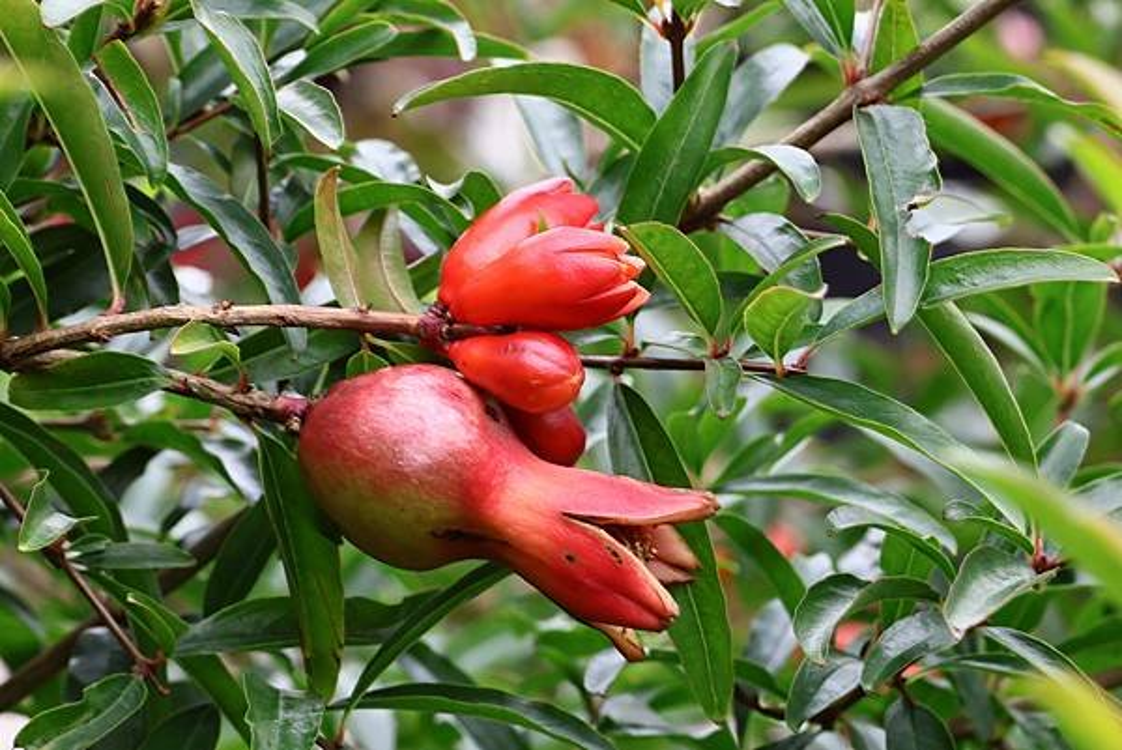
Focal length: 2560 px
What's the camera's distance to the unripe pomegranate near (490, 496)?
41.4 cm from the camera.

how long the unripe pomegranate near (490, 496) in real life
close to 6.6 cm

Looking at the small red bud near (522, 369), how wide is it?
I'd say 1.2 cm.

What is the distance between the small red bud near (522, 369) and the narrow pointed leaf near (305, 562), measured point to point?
approx 6.1 cm

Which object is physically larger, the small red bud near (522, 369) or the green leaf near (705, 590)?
The green leaf is bigger in reality.

